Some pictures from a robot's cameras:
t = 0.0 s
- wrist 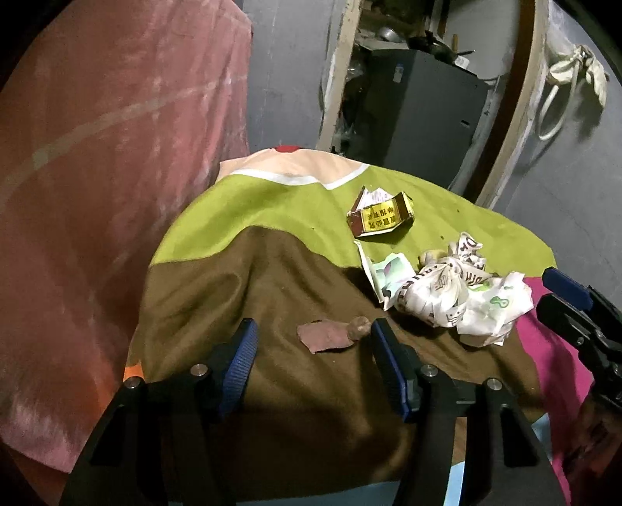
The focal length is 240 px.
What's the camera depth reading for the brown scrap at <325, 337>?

I'd say 11.9 cm.

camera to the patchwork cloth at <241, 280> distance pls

It's 11.6 cm away.

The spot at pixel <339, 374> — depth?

I'd say 10.7 cm.

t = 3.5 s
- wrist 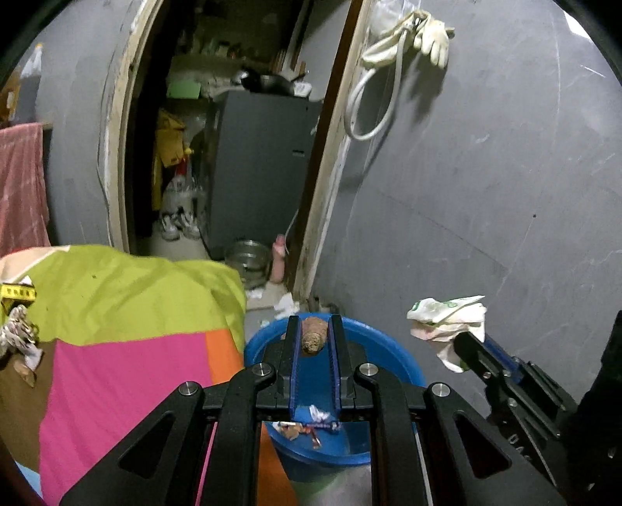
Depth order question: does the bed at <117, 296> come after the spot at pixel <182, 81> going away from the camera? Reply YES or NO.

NO.

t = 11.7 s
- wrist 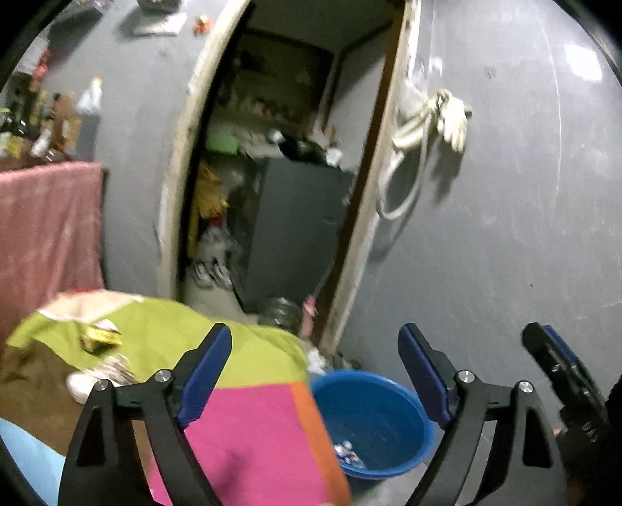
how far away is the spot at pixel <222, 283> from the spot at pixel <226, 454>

141.1 cm

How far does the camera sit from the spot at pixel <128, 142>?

I'd say 48.0 cm.

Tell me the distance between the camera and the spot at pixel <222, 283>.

Its depth is about 149.0 cm.

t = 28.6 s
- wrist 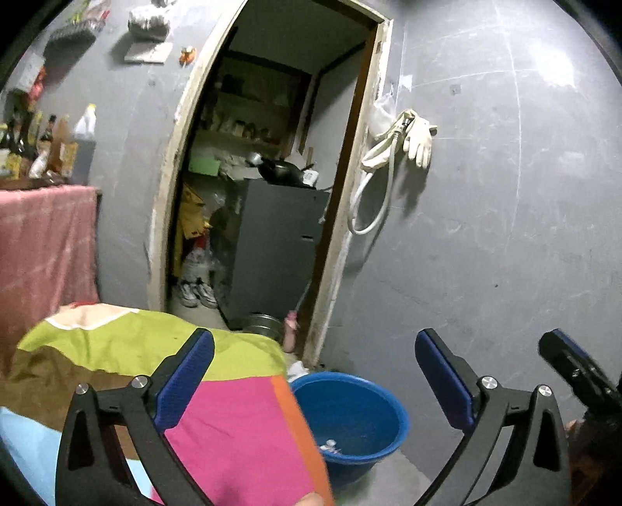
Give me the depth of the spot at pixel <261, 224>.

118.7 cm.

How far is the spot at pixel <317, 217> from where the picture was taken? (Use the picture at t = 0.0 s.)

Estimated at 18.8 cm.

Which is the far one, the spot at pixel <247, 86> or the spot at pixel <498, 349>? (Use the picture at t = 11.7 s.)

The spot at pixel <247, 86> is more distant.

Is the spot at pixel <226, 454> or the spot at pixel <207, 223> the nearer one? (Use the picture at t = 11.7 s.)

That would be the spot at pixel <226, 454>.

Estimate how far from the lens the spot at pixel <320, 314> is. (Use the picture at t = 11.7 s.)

About 115.0 cm.

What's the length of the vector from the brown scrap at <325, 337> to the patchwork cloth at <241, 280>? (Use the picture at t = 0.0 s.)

The distance is about 5.2 cm.

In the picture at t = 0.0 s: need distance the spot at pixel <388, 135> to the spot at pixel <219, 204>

Somewhere around 106.2 cm.

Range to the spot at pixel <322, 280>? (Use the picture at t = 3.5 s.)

It's 104.4 cm away.

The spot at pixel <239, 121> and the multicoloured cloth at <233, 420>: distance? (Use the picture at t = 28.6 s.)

It comes to 213.2 cm.

